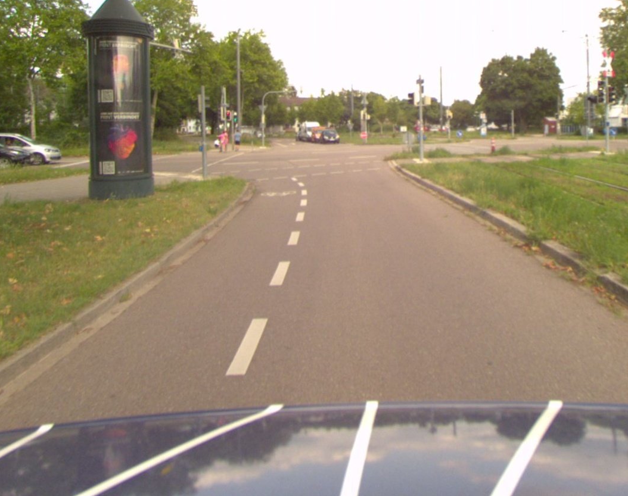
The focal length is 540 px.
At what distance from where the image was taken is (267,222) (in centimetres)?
1042

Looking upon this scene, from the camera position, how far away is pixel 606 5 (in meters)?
56.4

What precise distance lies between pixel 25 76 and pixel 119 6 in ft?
133

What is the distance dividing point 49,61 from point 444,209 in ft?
123

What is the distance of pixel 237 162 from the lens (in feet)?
89.9

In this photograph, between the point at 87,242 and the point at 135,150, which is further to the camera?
the point at 135,150

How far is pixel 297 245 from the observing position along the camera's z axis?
8301mm

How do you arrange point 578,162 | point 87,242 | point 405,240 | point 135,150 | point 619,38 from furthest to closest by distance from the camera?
point 619,38 → point 578,162 → point 135,150 → point 87,242 → point 405,240

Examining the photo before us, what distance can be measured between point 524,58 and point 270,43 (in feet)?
123

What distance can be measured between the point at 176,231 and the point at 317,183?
835 cm

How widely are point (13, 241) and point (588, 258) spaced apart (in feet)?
24.4

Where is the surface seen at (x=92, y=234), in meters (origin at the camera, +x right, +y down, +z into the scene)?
(-3.36, -0.27, 8.96)

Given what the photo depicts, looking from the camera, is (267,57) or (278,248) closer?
(278,248)

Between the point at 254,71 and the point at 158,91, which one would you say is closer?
the point at 158,91

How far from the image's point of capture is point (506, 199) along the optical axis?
971cm

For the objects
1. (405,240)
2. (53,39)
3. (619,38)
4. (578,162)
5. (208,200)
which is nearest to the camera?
(405,240)

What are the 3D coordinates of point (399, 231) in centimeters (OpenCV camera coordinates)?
(137, -28, 854)

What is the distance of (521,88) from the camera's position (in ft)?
232

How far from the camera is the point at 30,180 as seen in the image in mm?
20336

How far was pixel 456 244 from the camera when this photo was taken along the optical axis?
24.3 feet

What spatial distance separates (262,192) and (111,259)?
861cm

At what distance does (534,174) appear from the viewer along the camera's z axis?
16090 millimetres

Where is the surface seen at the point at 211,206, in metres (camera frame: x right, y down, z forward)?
(-2.12, -0.94, 11.88)
